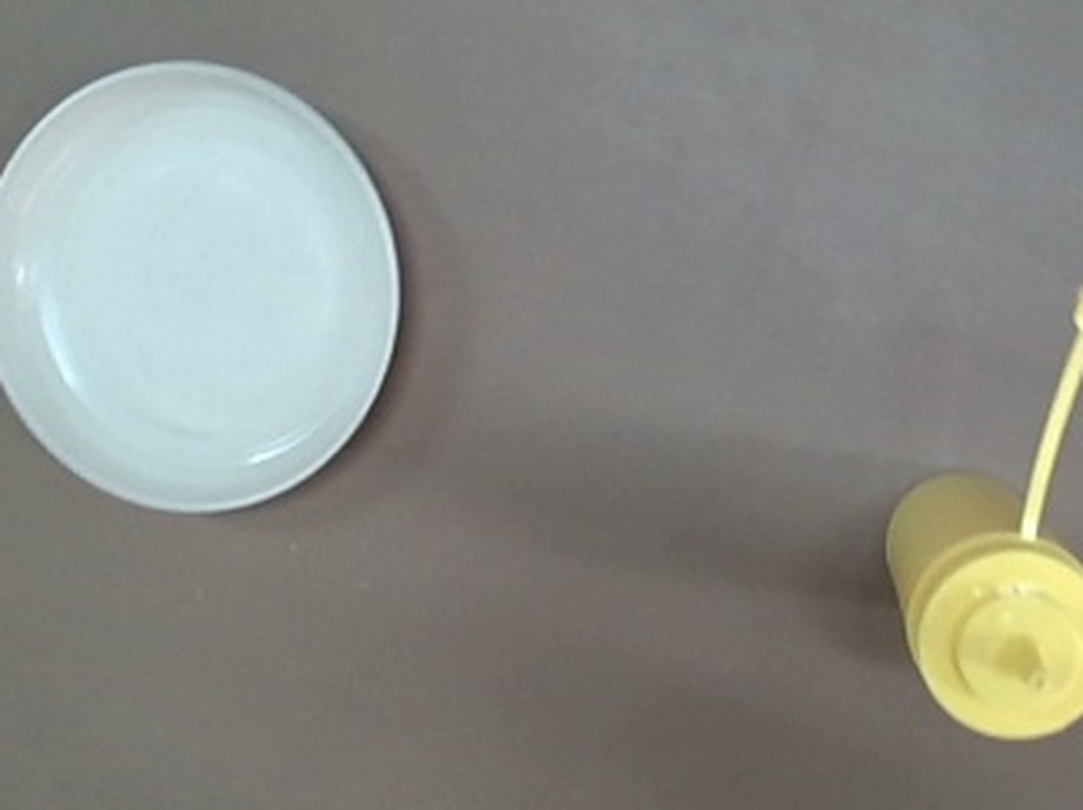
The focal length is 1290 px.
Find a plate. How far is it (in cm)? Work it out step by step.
Pixel: (184, 278)
Endpoints: (188, 65), (188, 508)
Apparent size = 508 - 65 = 443 px
Real size ≈ 19.9 cm
Depth = focal length * real size / apparent size = 1290 * 19.9 / 443 = 57.9 cm
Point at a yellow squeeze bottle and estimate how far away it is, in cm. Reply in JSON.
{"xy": [1008, 618], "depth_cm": 39.8}
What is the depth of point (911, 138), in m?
0.549
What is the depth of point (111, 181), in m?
0.588
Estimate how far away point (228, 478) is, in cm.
59.2
